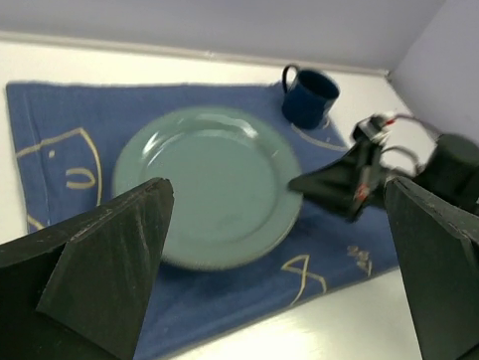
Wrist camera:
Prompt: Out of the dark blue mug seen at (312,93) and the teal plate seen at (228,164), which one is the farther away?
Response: dark blue mug

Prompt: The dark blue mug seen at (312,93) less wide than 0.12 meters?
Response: Yep.

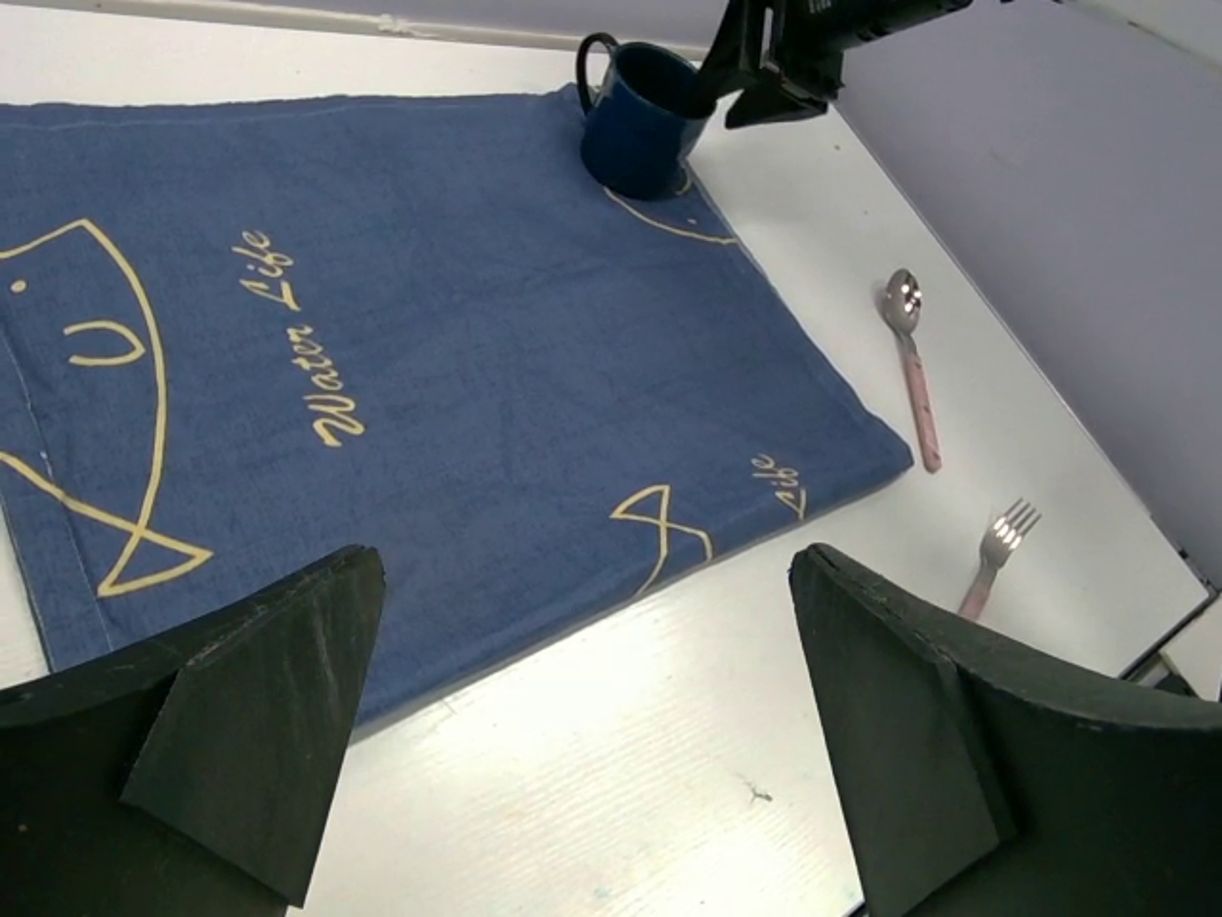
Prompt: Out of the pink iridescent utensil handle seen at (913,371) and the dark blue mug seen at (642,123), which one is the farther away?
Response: pink iridescent utensil handle

